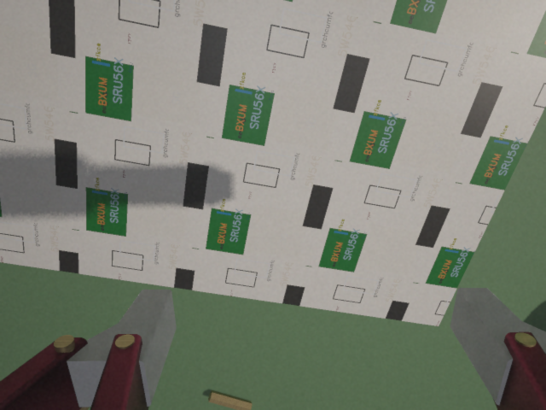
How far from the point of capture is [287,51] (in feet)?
0.635

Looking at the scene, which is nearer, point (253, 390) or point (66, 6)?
point (66, 6)

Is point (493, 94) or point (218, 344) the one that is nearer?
point (493, 94)

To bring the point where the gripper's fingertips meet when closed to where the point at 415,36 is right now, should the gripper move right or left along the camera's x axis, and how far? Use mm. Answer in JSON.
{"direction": "right", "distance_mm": 54}

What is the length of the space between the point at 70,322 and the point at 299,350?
0.499 feet

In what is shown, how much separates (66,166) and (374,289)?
0.193m

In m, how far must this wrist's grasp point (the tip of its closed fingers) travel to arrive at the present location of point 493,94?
0.152

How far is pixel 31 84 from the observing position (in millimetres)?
199

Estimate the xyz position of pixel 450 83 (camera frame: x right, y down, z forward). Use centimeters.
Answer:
(8.8, -6.0, 20.1)

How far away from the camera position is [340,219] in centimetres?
23.4

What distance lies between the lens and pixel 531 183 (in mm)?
226

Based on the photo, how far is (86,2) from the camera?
0.183 m

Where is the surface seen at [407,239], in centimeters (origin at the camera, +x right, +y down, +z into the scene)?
(7.9, 2.0, 24.1)

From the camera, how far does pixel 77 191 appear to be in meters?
0.224

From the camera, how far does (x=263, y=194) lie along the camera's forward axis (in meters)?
0.226

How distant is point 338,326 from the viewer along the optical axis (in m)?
0.270

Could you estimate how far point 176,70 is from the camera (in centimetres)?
19.7

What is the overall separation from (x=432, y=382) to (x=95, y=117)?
11.11 inches

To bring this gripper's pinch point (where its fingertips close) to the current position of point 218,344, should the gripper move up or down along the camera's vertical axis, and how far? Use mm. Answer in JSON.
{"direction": "down", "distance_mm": 62}

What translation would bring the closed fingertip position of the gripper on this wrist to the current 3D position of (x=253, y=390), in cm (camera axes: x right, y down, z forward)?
(-2.7, 10.2, 16.7)

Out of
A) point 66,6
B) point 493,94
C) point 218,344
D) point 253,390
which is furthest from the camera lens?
point 253,390

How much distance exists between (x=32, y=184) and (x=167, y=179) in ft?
0.241

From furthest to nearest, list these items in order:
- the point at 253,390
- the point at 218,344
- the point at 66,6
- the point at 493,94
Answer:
the point at 253,390, the point at 218,344, the point at 493,94, the point at 66,6

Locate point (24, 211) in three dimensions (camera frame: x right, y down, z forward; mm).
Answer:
(-140, 4, 229)

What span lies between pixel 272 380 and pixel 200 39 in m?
0.229

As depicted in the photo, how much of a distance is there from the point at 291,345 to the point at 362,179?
12.7cm
